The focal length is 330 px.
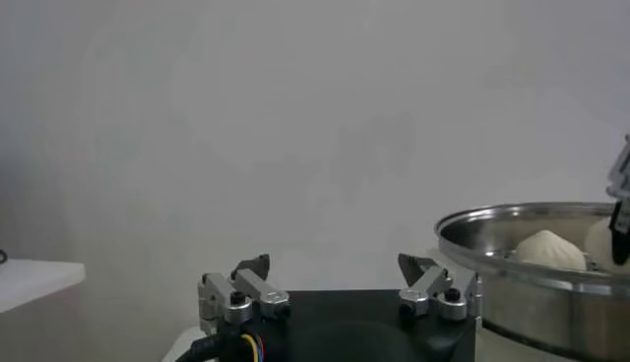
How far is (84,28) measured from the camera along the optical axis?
58.6 cm

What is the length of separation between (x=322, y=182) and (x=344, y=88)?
183 mm

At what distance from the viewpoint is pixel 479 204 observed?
25.36 inches

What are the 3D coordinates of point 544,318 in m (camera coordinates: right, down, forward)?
(0.185, 0.106, 0.259)

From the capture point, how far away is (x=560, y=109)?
0.62 meters

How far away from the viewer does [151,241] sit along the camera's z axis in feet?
2.10

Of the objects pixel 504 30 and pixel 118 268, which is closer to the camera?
pixel 504 30

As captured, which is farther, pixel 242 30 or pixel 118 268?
pixel 118 268

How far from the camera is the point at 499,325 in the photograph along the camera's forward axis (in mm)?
289

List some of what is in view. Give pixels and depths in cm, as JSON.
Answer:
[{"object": "baozi", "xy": [551, 248], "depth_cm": 39.2}]

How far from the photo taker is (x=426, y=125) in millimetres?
622

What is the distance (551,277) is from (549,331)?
45mm

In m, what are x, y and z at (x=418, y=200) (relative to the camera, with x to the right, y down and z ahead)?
(0.205, 0.027, 0.641)

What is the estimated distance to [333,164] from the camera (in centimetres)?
62.9

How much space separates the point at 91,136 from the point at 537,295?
725 millimetres

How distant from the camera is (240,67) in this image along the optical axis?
1.970 ft

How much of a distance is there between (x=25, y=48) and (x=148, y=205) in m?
0.36
